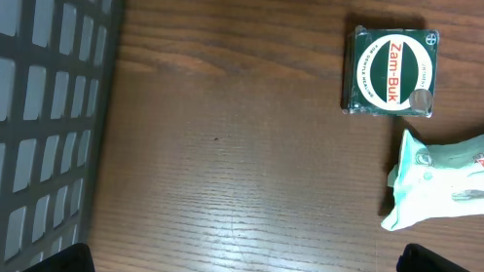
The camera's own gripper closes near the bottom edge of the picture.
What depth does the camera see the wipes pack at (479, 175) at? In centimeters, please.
22.4 cm

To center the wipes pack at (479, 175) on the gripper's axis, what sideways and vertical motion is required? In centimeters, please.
right by 17.1 cm, down by 4.3 cm

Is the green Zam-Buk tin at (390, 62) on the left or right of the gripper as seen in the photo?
right

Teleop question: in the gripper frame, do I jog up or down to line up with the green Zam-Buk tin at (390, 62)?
up

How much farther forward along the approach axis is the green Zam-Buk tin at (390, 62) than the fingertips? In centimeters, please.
16.6 cm

